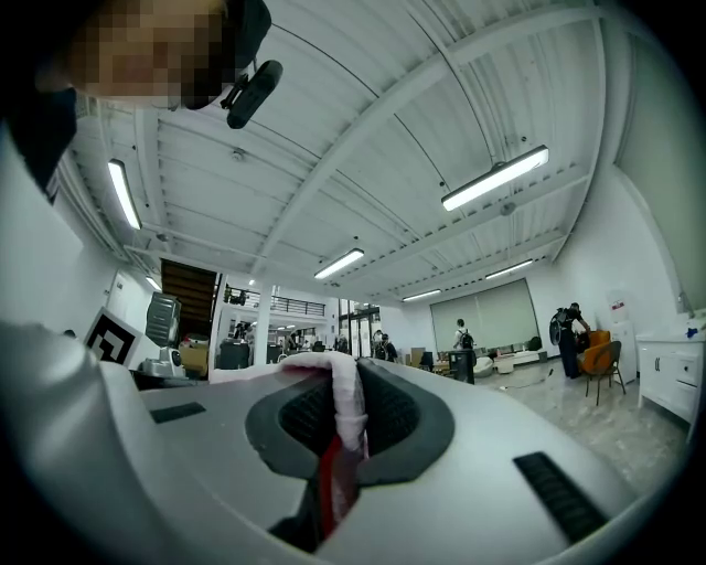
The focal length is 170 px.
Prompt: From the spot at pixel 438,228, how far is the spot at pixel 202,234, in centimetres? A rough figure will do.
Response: 398 centimetres.

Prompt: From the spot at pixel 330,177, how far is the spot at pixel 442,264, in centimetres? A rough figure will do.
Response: 316 centimetres.

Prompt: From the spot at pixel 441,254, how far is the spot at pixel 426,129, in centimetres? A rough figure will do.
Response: 252 centimetres.

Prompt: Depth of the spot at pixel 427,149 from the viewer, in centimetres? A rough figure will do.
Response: 130 centimetres.

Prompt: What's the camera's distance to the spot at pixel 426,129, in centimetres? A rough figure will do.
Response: 112 centimetres.

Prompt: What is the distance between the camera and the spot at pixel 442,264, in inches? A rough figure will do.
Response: 143 inches.

